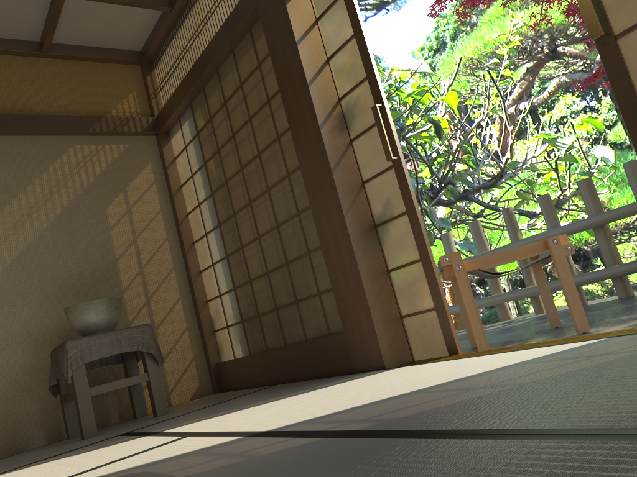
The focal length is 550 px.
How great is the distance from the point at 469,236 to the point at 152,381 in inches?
241

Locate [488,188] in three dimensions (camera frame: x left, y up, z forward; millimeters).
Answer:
(-2586, 764, 8415)

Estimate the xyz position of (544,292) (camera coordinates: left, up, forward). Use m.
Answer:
(-1.47, -0.35, 3.59)

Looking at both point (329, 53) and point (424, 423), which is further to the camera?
point (329, 53)

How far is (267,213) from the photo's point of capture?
3.63 metres

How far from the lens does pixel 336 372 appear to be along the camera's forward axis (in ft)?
10.3

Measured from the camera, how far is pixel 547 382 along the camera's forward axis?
1348 mm

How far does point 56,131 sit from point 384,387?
341cm

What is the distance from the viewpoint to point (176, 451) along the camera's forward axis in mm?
1833

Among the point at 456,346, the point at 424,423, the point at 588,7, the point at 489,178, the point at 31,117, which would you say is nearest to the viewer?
the point at 424,423

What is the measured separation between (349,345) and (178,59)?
9.23 ft

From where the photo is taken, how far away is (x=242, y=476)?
122 centimetres

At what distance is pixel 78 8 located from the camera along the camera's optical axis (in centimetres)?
408

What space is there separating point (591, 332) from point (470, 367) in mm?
1288

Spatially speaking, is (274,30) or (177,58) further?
(177,58)

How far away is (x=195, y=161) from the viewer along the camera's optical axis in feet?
14.4

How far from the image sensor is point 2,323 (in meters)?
3.72

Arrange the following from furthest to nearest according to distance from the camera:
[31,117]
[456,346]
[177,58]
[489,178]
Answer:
[489,178], [177,58], [31,117], [456,346]

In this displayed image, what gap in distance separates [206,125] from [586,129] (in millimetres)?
5849

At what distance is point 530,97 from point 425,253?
6396 mm

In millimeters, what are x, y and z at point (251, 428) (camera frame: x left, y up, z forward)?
(232, -655, 1895)

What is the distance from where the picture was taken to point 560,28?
7892mm
